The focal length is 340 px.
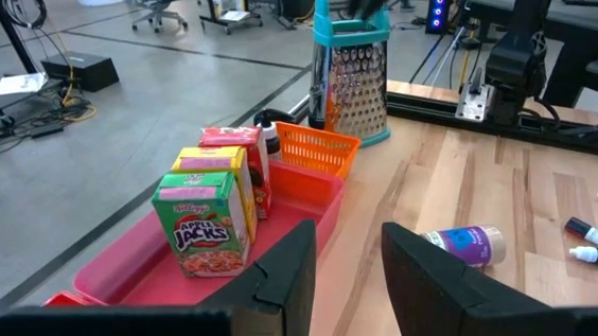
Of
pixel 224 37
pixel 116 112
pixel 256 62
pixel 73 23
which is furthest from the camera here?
pixel 73 23

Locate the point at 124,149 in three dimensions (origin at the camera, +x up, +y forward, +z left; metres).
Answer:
(0.114, 2.238, 1.104)

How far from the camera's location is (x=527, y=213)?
454 mm

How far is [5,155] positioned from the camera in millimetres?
2271

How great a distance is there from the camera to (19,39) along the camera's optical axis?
9.059ft

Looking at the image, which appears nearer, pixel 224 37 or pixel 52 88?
pixel 52 88

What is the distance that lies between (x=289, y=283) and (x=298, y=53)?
364.5 centimetres

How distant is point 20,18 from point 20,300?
2.13 m

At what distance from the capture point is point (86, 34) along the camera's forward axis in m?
4.30

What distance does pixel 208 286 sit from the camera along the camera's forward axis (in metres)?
0.39

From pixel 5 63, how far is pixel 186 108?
6.998 feet

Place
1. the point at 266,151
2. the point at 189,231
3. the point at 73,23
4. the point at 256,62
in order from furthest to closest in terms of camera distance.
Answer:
1. the point at 73,23
2. the point at 256,62
3. the point at 266,151
4. the point at 189,231

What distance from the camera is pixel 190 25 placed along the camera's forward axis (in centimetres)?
449.6

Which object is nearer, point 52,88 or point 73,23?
point 52,88

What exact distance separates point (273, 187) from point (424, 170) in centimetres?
24.7

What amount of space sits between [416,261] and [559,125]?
686 mm

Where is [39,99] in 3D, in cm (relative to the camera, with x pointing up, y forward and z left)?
(55.5, 287.5, 208.5)

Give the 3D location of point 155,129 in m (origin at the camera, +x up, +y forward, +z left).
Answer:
(0.263, 2.429, 0.988)

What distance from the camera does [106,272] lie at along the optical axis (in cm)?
36.6

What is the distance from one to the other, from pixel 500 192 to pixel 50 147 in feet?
8.69

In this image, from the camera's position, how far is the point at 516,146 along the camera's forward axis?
0.58 meters

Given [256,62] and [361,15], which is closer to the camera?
[361,15]

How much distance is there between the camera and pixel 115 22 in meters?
4.72
